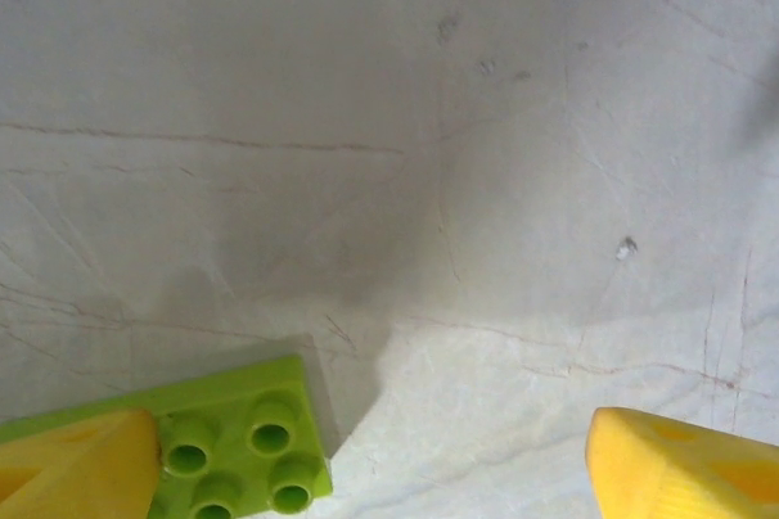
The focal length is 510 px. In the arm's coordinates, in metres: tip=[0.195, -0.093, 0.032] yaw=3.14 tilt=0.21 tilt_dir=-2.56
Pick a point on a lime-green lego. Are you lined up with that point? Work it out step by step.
Lime-green lego: pixel (242, 455)
Going straight down, the gripper lands at: (356, 379)
Gap right in the image ≈ -0.024 m
Gap up in the image ≈ -0.011 m
Image right, in the arm's axes = (cos(yaw), sin(yaw)) = (cos(3.14), sin(3.14)) = (-1.000, 0.002)
Image up, in the arm's axes = (-sin(yaw), cos(yaw)) = (-0.002, -1.000)
Move = gap right · image right + gap up · image up = -0.024 · (-1.000, 0.002) + (-0.011) · (-0.002, -1.000) = (0.024, 0.011) m
New position = tip + move = (0.195, -0.093) + (0.024, 0.011) = (0.219, -0.082) m
Distance to move = √(0.024² + 0.011²) = 0.026 m
Lined up (within 0.02 m)? 0.026 ≥ 0.02, so no
